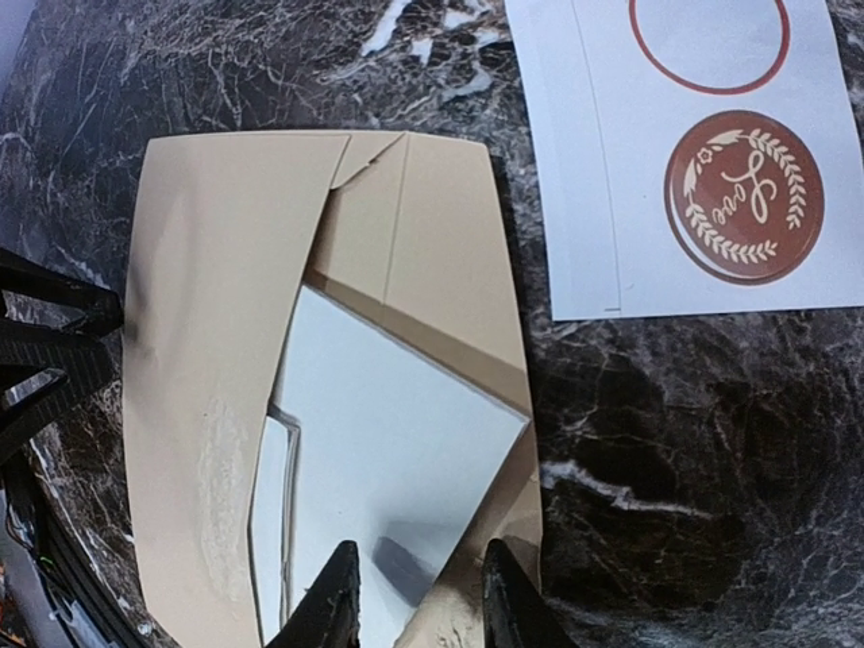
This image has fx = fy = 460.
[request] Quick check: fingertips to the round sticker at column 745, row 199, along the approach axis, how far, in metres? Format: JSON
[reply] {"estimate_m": 0.010}
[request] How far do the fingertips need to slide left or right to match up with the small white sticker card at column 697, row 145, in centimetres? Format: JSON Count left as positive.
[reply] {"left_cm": -5.1}
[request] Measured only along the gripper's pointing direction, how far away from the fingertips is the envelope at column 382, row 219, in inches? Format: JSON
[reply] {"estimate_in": 1.5}
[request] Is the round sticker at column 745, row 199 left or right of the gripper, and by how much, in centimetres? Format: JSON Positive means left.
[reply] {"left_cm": -6.0}
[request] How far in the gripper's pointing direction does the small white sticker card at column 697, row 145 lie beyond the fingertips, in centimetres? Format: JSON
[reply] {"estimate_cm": 1.7}
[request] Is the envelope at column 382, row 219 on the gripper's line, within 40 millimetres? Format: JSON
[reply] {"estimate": false}
